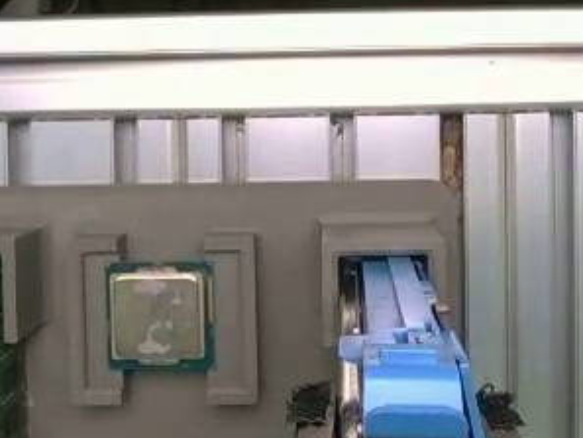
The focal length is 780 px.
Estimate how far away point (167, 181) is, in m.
0.283
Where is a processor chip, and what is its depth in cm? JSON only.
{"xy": [158, 303], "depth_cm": 26.4}
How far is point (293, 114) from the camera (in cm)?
28.4
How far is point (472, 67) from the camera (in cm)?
28.3
